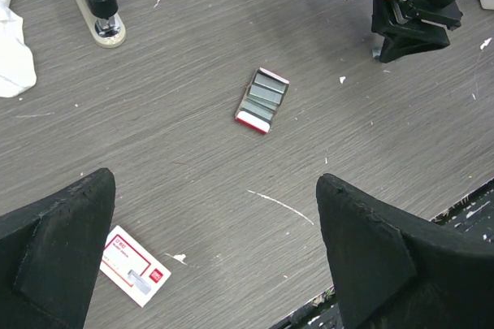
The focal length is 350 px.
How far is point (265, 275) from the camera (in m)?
0.35
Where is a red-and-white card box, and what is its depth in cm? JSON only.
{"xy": [129, 266], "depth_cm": 32.0}
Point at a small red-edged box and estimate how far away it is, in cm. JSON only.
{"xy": [266, 91], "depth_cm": 39.6}
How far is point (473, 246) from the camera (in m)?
0.07
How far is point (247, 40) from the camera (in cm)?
41.9
